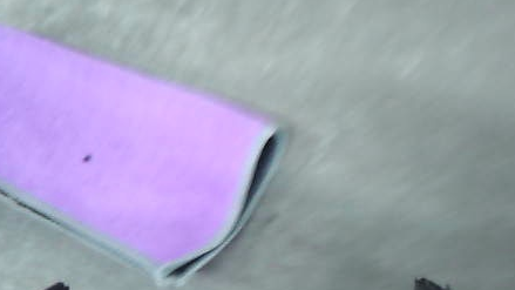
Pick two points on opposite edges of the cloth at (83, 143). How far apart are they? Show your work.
Real span ≈ 10.5 cm
Endpoints: (43, 215), (125, 68)
Span in pixels = sqrt((125 - 43)^2 + (215 - 68)^2) = 168 px
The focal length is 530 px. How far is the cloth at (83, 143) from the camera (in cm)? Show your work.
Depth = focal length * real span / span in pixels = 530 * 10.5 / 168 = 33.1 cm
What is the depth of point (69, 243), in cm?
31.9
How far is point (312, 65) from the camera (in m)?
0.316
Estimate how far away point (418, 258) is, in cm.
25.6
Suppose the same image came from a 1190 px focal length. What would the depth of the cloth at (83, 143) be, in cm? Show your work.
Depth = focal length * real span / span in pixels = 1190 * 10.5 / 168 = 74.4 cm
